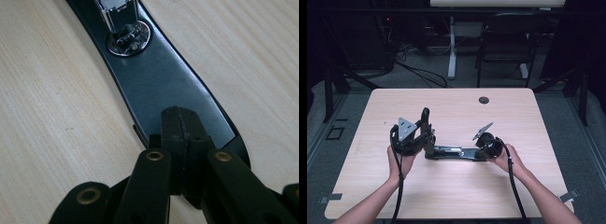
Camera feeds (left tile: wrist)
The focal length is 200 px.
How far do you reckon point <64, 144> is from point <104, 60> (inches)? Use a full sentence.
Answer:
The segment joining point <64, 144> and point <104, 60> has a length of 2.4 in.
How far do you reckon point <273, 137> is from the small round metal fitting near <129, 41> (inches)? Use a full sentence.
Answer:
The segment joining point <273, 137> and the small round metal fitting near <129, 41> has a length of 4.4 in.
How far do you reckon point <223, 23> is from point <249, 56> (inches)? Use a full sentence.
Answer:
The segment joining point <223, 23> and point <249, 56> has a length of 1.2 in.
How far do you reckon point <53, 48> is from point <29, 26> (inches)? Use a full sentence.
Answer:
The segment joining point <53, 48> and point <29, 26> has a length of 1.0 in.
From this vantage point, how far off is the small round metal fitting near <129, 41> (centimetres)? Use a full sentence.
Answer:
From where the picture was taken, the small round metal fitting near <129, 41> is about 13.2 cm away.
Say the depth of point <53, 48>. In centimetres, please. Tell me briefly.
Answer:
Point <53, 48> sits 14.2 cm from the camera.
